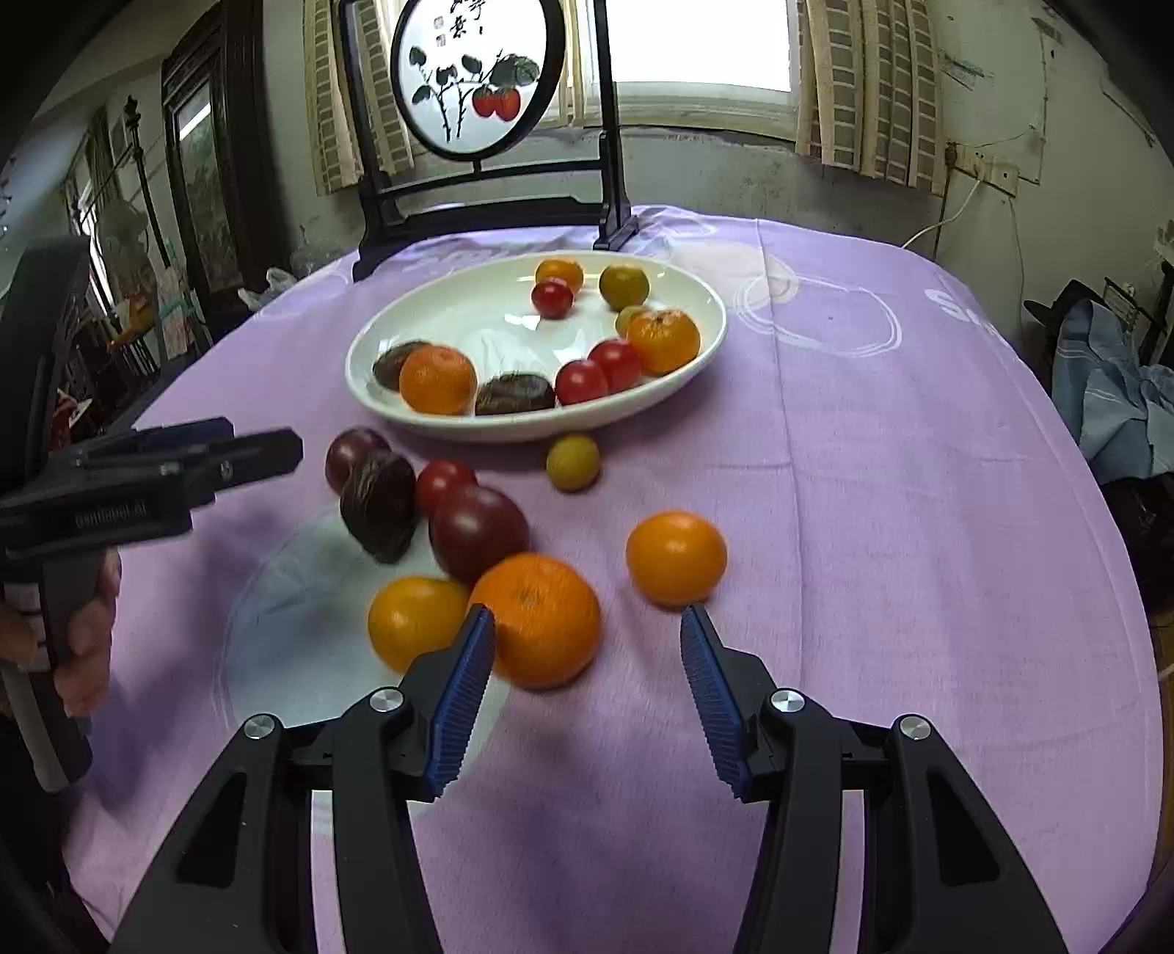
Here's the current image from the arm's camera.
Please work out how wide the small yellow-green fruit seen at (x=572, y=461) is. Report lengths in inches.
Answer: approx. 1.0 inches
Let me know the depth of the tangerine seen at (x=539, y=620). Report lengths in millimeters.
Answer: approx. 134 millimeters
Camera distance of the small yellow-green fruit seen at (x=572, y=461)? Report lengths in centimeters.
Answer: approx. 20.3 centimeters
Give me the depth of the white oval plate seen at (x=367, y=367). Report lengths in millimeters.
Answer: approx. 267 millimeters
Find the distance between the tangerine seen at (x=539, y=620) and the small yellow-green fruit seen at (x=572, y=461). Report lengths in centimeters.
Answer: approx. 8.8 centimeters
